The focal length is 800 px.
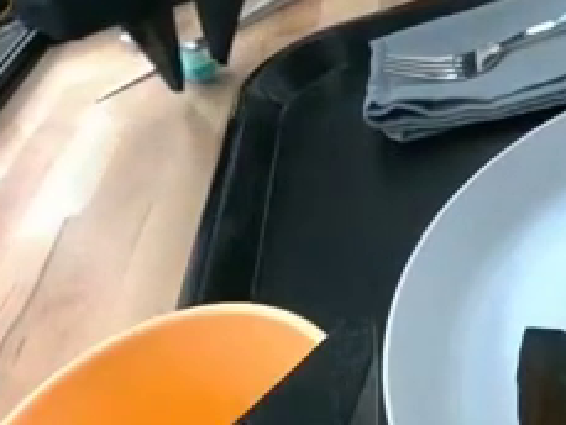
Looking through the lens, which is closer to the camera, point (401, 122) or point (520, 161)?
point (520, 161)

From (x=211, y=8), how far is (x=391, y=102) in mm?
172

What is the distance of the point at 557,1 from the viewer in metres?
0.431

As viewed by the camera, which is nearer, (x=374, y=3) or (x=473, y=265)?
(x=473, y=265)

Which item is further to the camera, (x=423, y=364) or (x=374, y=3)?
(x=374, y=3)

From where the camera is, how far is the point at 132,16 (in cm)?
48.1

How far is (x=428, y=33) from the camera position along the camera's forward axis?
454mm

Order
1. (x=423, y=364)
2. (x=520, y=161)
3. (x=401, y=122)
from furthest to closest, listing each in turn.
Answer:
(x=401, y=122) → (x=520, y=161) → (x=423, y=364)

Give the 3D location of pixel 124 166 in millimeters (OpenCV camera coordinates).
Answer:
(-92, -27, 492)

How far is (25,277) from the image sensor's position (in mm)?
427

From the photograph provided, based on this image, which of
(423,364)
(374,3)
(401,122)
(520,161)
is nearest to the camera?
(423,364)

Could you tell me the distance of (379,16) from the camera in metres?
0.491

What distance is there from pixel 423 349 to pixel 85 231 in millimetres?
262

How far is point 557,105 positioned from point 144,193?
22.7cm

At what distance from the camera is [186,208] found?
42.4 cm

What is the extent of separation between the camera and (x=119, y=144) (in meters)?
0.520

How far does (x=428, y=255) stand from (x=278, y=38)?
0.350 m

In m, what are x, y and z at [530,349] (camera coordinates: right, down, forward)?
(0.031, 0.017, 0.096)

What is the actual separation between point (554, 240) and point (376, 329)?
0.071 m

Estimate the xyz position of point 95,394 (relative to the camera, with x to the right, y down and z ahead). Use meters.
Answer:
(-0.042, 0.041, 0.187)

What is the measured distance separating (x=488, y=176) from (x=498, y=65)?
0.428 ft

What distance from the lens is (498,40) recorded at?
16.52 inches

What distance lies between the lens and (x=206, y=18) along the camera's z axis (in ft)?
1.696
